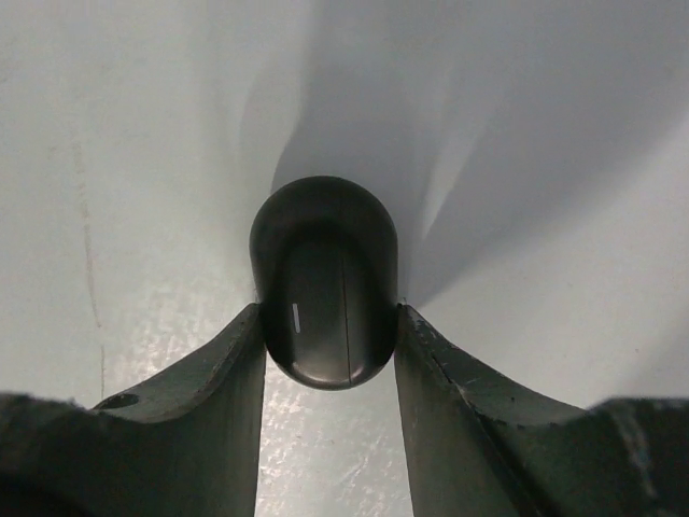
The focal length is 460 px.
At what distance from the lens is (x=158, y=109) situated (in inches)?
4.64

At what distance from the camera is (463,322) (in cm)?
15.5

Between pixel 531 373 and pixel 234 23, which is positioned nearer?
pixel 234 23

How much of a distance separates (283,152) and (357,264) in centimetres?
3.7

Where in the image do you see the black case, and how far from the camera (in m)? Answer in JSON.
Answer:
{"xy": [325, 270], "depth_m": 0.117}

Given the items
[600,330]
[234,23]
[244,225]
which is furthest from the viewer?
[600,330]

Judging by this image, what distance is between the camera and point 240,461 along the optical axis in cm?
10.0

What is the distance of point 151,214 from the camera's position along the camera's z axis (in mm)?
133

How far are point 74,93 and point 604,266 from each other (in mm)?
159

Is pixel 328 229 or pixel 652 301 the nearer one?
pixel 328 229

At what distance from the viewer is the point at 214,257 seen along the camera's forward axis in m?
0.140

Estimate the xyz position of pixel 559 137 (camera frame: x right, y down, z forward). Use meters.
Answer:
(0.057, -0.032, 0.124)

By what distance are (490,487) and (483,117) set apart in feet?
0.300

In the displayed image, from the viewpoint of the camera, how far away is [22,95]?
0.377ft

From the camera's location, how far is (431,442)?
9.4cm

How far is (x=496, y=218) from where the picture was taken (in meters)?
0.136

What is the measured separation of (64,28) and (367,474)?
18.7 cm

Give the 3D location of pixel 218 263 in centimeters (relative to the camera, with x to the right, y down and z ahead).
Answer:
(-3.9, 0.1, 14.1)
